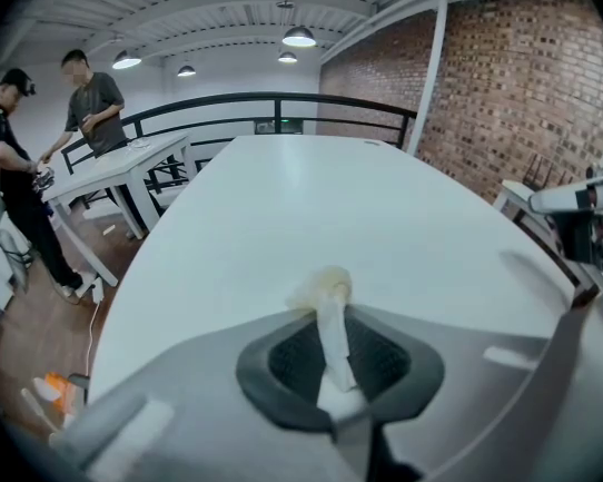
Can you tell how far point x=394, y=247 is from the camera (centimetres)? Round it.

15 centimetres, roughly.

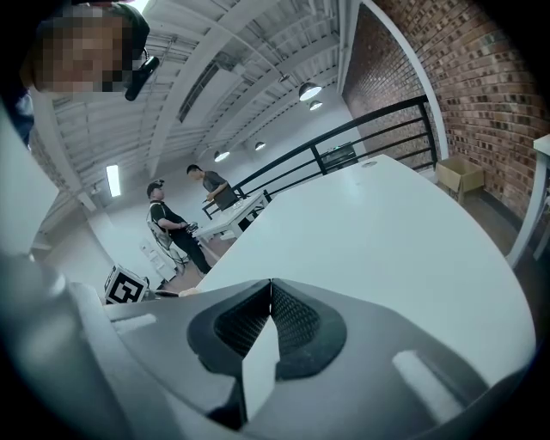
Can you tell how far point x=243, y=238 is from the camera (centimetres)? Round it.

46 centimetres, roughly.

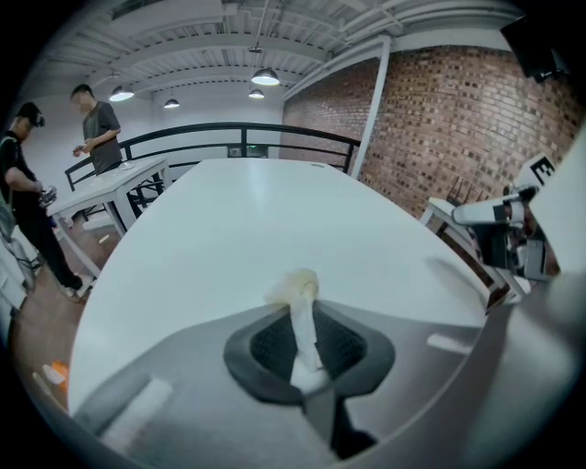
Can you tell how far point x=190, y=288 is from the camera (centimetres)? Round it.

10 centimetres, roughly.

